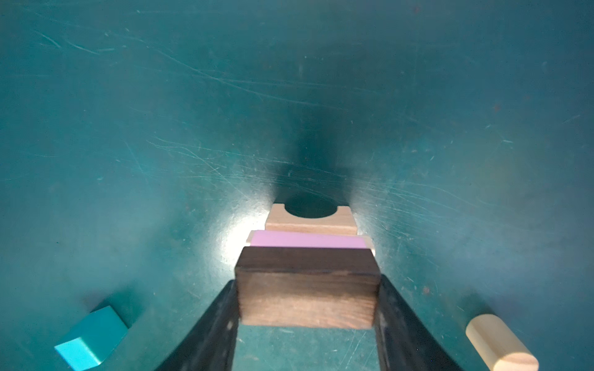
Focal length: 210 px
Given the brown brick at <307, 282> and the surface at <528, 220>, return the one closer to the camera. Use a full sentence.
Between the brown brick at <307, 282> and the surface at <528, 220>, the lens is nearest to the brown brick at <307, 282>.
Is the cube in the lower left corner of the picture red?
No, the cube in the lower left corner is bright turquoise blue.
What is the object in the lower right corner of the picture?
It is a tan cylinder lying on its side.
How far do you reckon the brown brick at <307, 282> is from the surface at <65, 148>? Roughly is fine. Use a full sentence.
distance from the brown brick at <307, 282> to the surface at <65, 148> is roughly 207 millimeters
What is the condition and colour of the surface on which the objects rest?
The objects rest on a dark teal surface marked with scratches.
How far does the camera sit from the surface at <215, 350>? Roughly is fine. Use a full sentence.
Measured from the camera, the surface at <215, 350> is 71 millimeters away.
